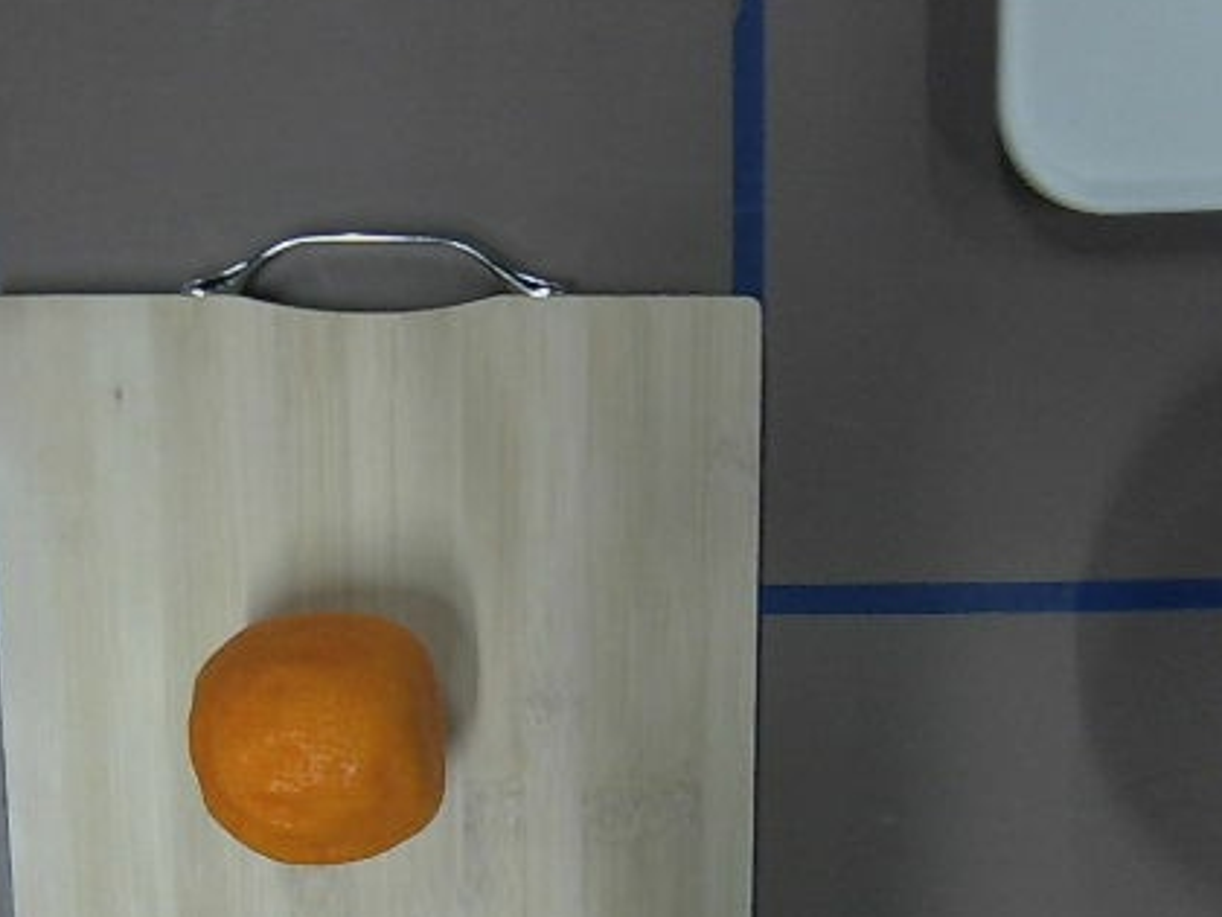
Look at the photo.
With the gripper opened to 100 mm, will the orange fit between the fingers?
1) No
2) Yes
2
